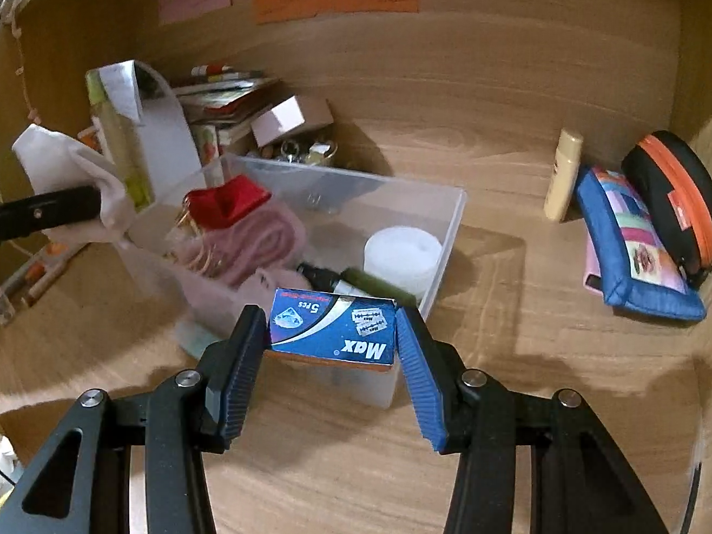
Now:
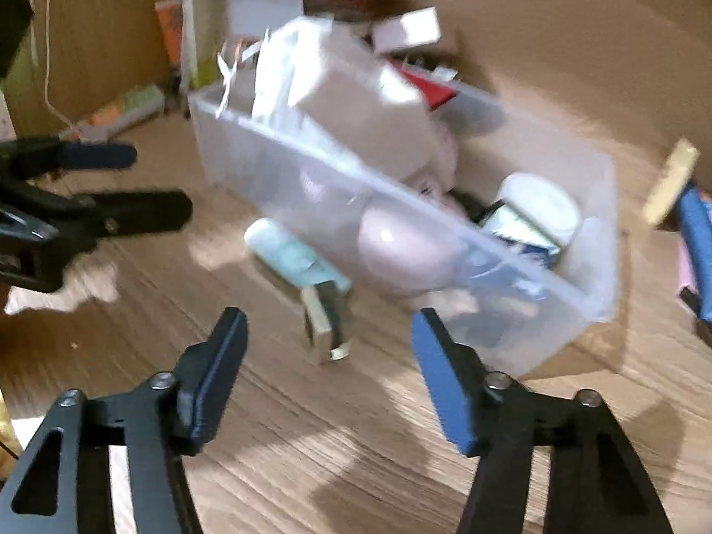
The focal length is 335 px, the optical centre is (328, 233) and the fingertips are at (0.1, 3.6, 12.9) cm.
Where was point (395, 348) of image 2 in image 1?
[297, 404]
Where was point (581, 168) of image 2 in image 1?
[438, 208]
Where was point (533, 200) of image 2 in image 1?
[393, 252]
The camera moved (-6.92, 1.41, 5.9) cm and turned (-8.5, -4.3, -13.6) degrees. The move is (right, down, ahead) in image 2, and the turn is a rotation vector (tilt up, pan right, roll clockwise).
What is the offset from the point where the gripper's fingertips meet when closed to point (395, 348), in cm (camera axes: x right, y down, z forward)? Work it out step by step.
Same point in image 1: (297, 404)
Lens distortion: too large to triangulate
Depth by eye ~ 16.1 cm
Right of the camera ~ 3.4 cm
Down from the camera ~ 5.9 cm
Offset = (right, down, depth) - fingertips = (3.4, 5.9, 16.1) - (0.1, 3.6, 12.9) = (3.3, 2.3, 3.2) cm
Between the fingers? no
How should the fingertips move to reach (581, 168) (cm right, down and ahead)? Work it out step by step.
Same point in image 1: (438, 208)
Lens distortion: too large to triangulate
Depth by eye ~ 19.2 cm
Right of the camera ~ 18.8 cm
Down from the camera ~ -4.8 cm
Offset = (right, down, depth) - fingertips = (18.8, -4.8, 19.2) - (0.1, 3.6, 12.9) = (18.7, -8.4, 6.3) cm
Between the fingers? no
